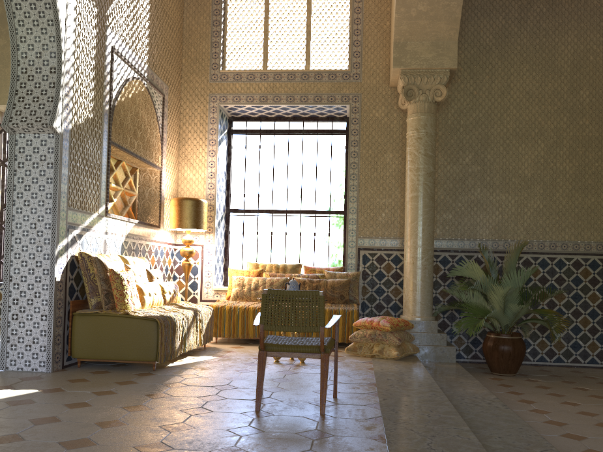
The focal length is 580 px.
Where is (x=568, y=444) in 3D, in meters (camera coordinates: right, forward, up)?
(2.84, 6.00, -2.32)

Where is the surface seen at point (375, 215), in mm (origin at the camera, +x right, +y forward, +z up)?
(1557, 12109, 221)

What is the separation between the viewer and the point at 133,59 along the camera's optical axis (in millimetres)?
10109

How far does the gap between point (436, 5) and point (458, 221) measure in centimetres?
417

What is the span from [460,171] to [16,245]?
843cm

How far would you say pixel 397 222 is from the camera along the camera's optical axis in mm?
12044

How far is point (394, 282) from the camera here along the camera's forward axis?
1195 centimetres

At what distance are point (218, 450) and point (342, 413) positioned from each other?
1.64 metres

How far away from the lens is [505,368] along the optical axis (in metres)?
10.1

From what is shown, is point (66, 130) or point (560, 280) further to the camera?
point (560, 280)

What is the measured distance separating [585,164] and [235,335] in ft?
25.7

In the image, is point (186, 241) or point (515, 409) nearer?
point (515, 409)

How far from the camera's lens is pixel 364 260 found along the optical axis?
12054 mm

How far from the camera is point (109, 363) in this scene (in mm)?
8192

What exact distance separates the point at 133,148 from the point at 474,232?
689 cm

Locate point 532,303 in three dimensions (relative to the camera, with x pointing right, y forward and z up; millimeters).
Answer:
(4709, 11650, -1573)

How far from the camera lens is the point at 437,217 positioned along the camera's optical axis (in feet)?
39.3

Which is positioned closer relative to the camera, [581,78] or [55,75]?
[55,75]

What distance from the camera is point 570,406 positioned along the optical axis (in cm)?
787

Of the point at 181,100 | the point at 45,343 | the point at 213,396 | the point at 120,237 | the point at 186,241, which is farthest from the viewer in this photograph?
the point at 181,100

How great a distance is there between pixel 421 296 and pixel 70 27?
739 centimetres

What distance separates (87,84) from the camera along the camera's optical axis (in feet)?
27.6

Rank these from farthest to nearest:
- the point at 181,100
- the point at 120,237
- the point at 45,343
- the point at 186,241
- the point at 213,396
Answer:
the point at 181,100 > the point at 186,241 > the point at 120,237 > the point at 45,343 > the point at 213,396
